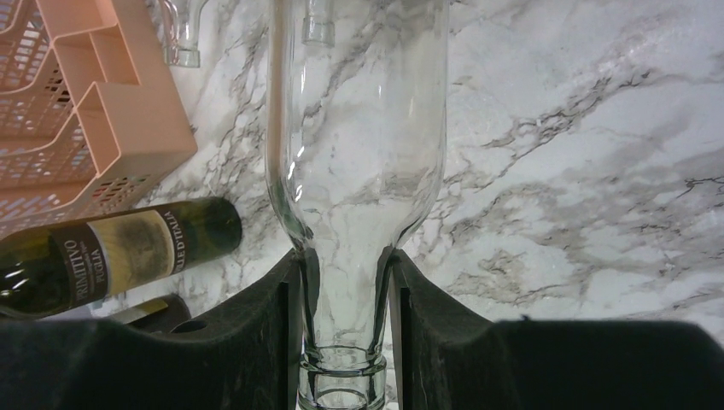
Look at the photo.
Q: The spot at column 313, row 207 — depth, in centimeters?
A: 13.3 cm.
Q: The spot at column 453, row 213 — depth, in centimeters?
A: 28.6 cm.
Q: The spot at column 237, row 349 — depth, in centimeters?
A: 6.1 cm.
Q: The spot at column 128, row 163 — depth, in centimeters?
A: 40.7 cm.
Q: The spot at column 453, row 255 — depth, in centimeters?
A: 29.3 cm.
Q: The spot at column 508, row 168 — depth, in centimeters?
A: 25.9 cm.
